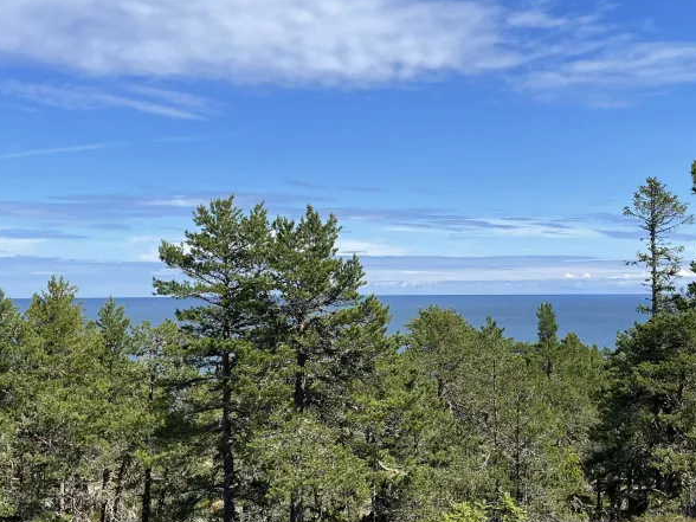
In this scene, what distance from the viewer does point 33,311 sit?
3133 cm

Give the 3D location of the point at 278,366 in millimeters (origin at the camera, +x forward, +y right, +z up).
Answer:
(20758, -2337, -3652)

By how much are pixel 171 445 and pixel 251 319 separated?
495 cm

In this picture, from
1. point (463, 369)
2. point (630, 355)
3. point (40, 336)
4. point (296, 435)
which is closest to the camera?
point (296, 435)

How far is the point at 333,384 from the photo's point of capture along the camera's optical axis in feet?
75.0

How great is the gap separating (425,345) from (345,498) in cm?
1527

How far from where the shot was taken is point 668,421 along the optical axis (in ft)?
67.4

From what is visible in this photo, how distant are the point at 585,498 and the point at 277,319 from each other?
33.0 meters

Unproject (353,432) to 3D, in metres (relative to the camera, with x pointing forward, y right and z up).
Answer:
(23.25, 0.27, -6.72)

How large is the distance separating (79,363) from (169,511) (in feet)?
27.9

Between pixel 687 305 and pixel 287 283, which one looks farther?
pixel 687 305

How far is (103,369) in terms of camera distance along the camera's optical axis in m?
30.3

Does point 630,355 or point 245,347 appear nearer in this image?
point 245,347

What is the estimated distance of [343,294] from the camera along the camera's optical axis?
2245 centimetres

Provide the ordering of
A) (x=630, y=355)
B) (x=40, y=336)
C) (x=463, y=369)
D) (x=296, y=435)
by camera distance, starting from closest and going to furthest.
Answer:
(x=296, y=435)
(x=630, y=355)
(x=40, y=336)
(x=463, y=369)

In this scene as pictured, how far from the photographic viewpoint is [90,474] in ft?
83.7

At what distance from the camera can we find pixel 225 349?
2061cm

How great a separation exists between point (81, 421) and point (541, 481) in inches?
806

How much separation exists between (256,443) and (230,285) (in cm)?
543

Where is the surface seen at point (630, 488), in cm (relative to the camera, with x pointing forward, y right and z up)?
(2622, 1297, -1042)

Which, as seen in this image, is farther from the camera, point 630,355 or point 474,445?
point 474,445

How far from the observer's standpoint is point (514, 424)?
94.5 feet

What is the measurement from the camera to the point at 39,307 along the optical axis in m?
30.9
